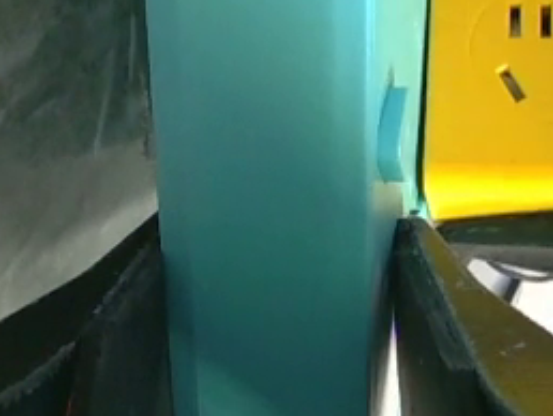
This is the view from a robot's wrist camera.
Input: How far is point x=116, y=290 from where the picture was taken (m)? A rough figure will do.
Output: Roughly 0.11 meters.
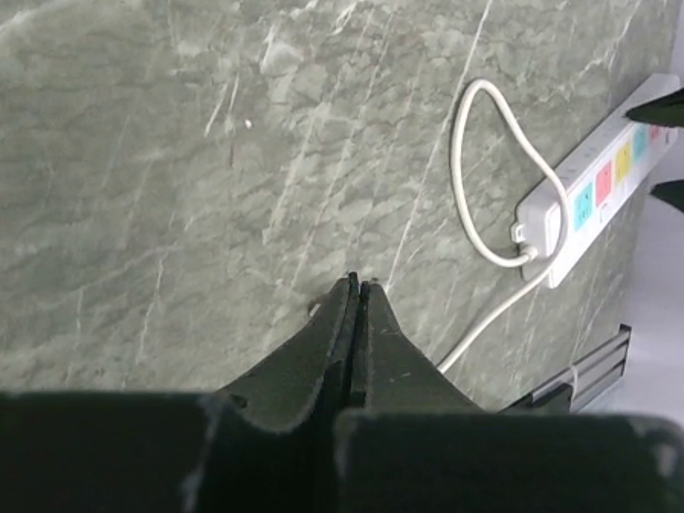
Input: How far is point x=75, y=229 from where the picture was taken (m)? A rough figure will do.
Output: Roughly 0.23 meters.
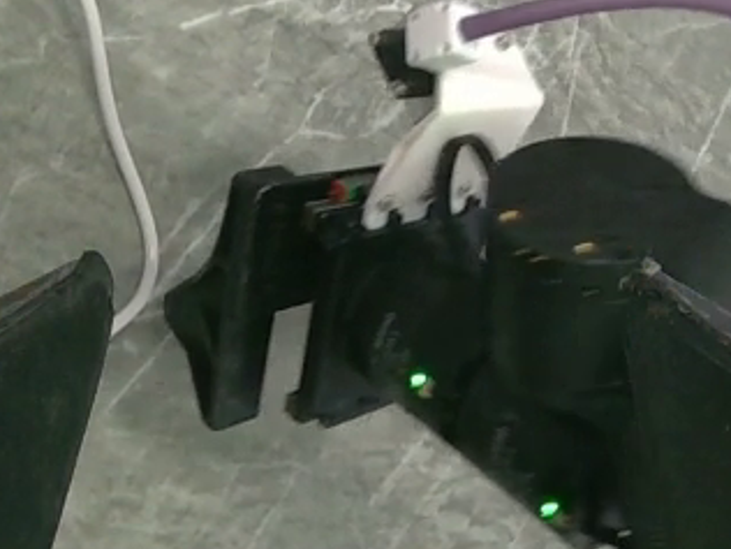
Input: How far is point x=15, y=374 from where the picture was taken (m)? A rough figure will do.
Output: Roughly 0.12 meters.
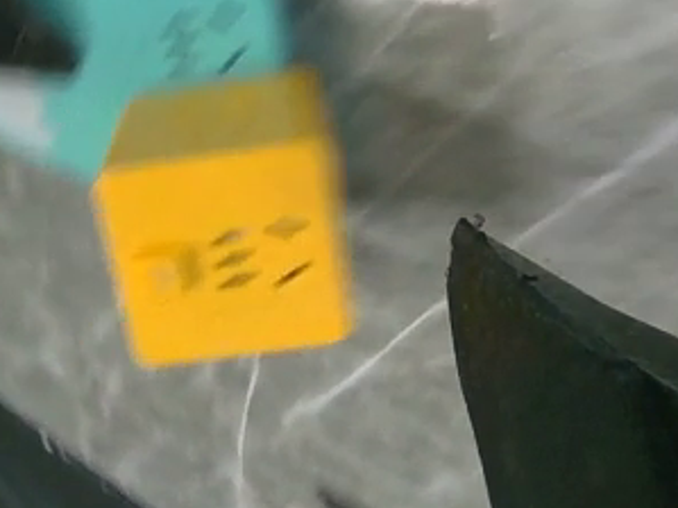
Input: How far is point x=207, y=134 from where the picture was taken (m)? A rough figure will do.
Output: Roughly 0.23 meters.
